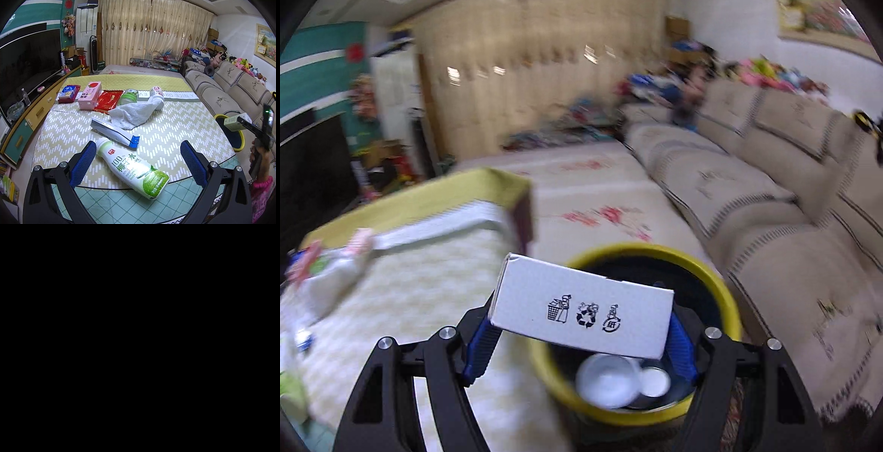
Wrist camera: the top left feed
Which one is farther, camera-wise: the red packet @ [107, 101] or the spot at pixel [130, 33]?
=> spot at pixel [130, 33]
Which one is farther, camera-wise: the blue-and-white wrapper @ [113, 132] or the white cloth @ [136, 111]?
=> white cloth
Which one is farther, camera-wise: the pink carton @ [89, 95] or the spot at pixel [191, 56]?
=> spot at pixel [191, 56]
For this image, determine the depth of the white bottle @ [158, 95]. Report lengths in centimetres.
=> 33.4
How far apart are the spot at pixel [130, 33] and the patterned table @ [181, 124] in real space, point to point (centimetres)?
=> 285.9
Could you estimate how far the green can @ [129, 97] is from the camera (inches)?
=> 12.0
